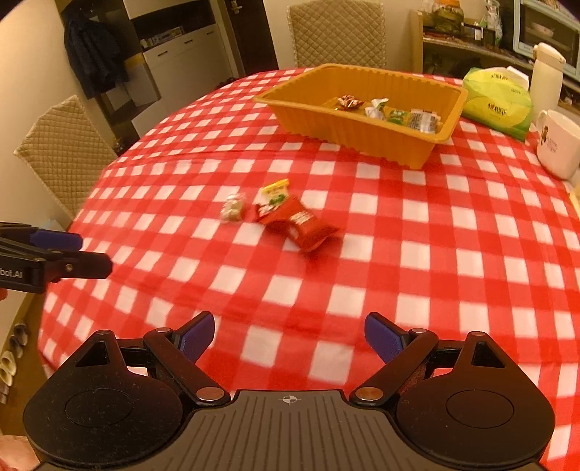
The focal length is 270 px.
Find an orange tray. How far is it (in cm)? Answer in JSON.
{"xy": [319, 123], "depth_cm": 32.5}
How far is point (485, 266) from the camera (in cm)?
20.3
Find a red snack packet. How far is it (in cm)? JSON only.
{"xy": [289, 218], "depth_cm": 24.3}
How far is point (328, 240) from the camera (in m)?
0.25
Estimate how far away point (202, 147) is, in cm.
41.4
